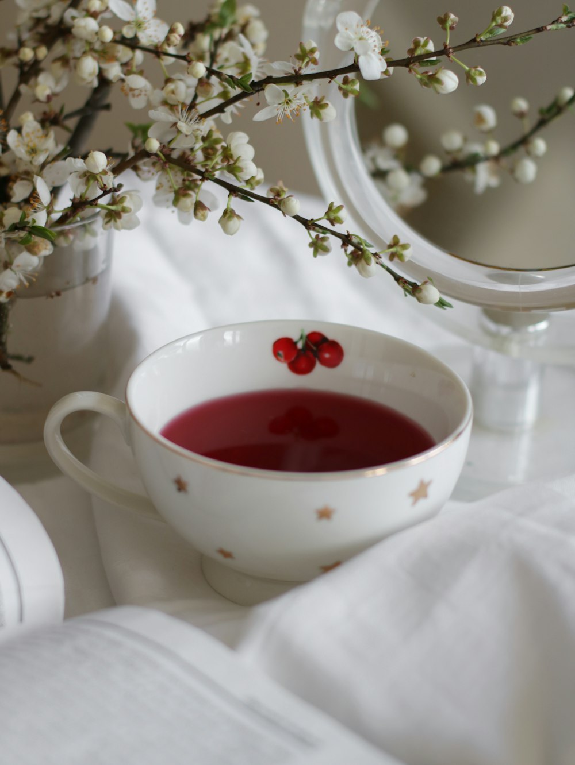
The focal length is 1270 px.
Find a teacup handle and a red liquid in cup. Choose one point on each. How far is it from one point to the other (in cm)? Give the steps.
Teacup handle: at (80, 467), depth ≈ 40.7 cm
Red liquid in cup: at (298, 431), depth ≈ 41.5 cm
Gap across the image ≈ 7.1 cm
Depth gap = 41.5 − 40.7 = 0.8 cm
Straight-line distance = √(gap across the image² + depth gap²) = √(7.1² + 0.8²) = 7.1 cm
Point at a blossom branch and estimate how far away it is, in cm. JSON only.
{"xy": [302, 220], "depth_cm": 36.9}
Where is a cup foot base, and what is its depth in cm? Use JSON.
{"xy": [242, 583], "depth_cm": 39.1}
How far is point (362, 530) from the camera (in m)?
0.36
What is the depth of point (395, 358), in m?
0.42
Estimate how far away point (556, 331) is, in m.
0.53
